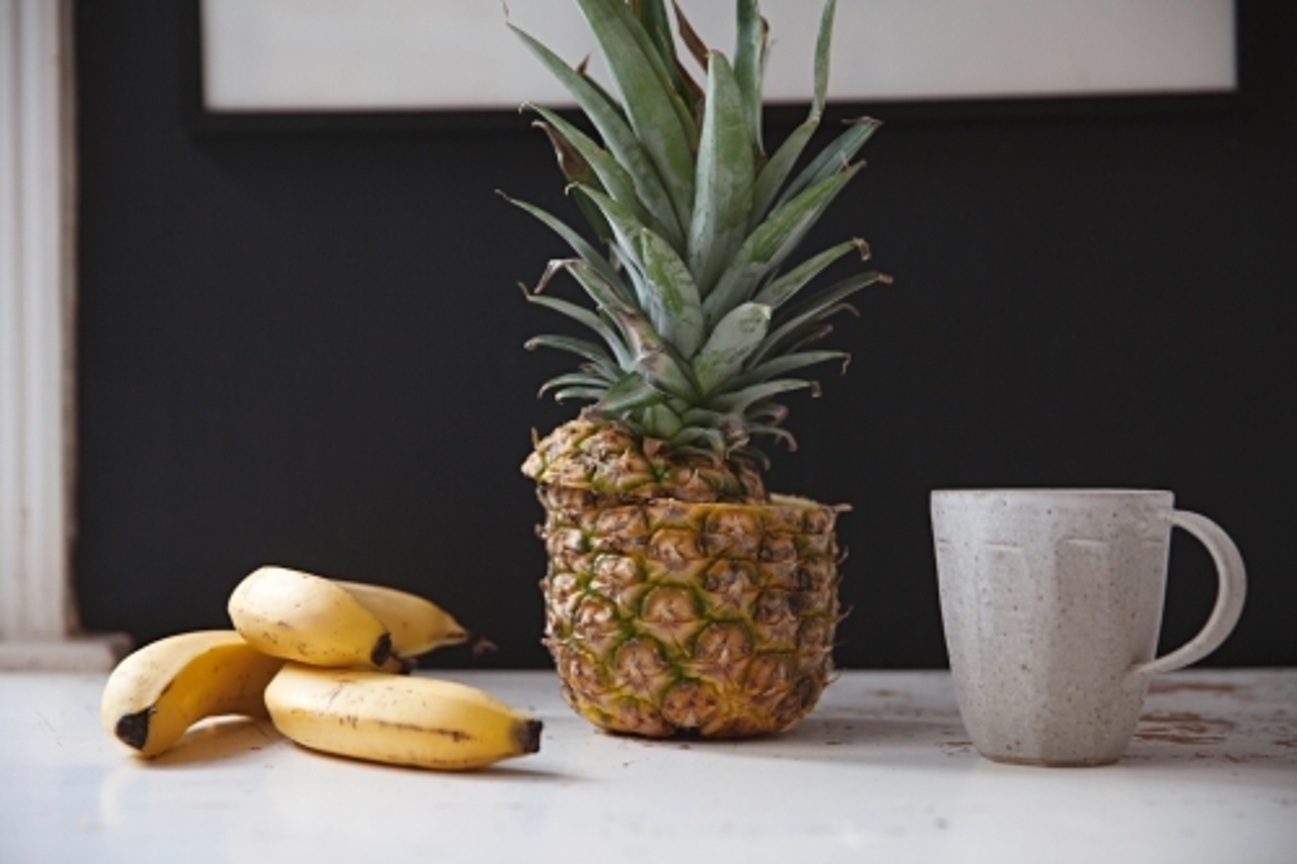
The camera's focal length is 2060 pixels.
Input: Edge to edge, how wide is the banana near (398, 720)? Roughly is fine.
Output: 3 centimetres.
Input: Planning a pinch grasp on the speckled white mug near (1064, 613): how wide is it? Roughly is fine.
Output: 10 centimetres.
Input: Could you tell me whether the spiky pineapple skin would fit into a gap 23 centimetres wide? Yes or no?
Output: Yes.
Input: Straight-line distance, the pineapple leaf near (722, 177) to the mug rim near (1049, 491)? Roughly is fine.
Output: 17 centimetres.
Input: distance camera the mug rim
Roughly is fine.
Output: 74 centimetres.
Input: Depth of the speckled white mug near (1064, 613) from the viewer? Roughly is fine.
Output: 74 centimetres.
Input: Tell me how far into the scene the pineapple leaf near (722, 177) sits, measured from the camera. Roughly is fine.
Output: 80 centimetres.
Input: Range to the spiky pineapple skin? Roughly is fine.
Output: 79 centimetres.
